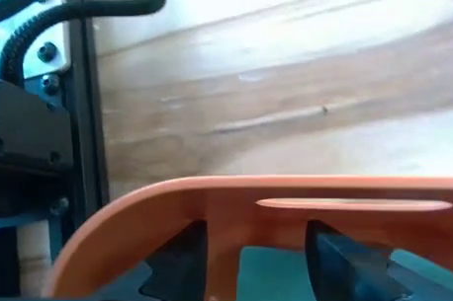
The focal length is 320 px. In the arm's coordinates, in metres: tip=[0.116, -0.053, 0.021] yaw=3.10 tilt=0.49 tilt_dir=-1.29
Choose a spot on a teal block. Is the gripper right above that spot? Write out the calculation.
Teal block: pixel (276, 292)
Spot straight below the gripper: (264, 233)
Gap right in the picture ≈ 0.005 m
Gap up in the picture ≈ -0.022 m
Picture right, in the arm's axes = (cos(yaw), sin(yaw)) = (cos(3.10), sin(3.10)) = (-0.999, 0.042)
Picture up, in the arm's axes = (-sin(yaw), cos(yaw)) = (-0.042, -0.999)
Move = gap right × picture right + gap up × picture up = 0.005 × (-0.999, 0.042) + (-0.022) × (-0.042, -0.999) = (-0.004, 0.022) m
New position = tip + move = (0.116, -0.053) + (-0.004, 0.022) = (0.112, -0.031) m
Length of the move = √((-0.004)² + 0.022²) = 0.022 m
Lined up (within 0.02 m)? 0.022 ≥ 0.02, so no
